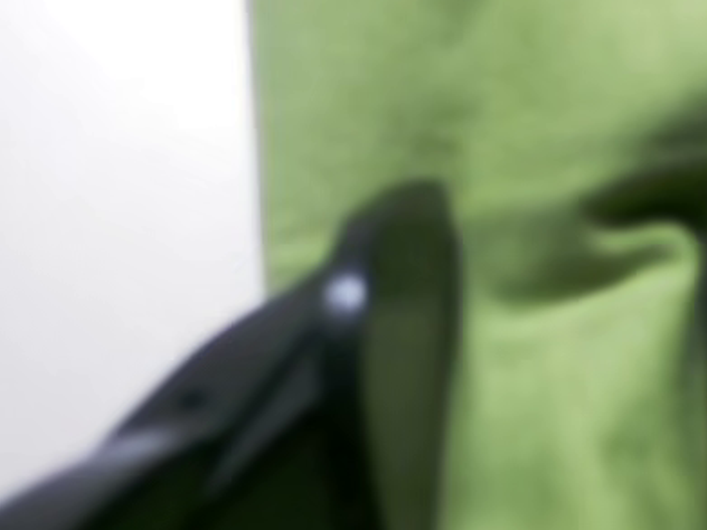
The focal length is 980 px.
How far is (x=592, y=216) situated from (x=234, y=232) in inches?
1.82

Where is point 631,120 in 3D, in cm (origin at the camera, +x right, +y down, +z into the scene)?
(3.1, -1.6, 10.8)

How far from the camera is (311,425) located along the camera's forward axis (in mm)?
88

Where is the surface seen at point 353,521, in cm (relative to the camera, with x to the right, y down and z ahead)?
(0.0, 2.4, 9.4)

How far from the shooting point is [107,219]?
13.3cm

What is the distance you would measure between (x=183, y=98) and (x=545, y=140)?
49 mm

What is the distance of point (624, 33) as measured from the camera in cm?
11.1

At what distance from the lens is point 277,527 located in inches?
3.42

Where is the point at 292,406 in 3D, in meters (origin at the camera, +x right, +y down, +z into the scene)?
(-0.005, 0.012, 0.086)

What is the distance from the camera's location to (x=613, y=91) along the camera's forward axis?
11.0 centimetres

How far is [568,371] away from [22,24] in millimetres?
82

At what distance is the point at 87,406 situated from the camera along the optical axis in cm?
12.9

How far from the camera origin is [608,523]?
0.329 feet

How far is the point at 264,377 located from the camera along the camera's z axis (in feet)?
0.285

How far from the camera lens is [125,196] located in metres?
0.133
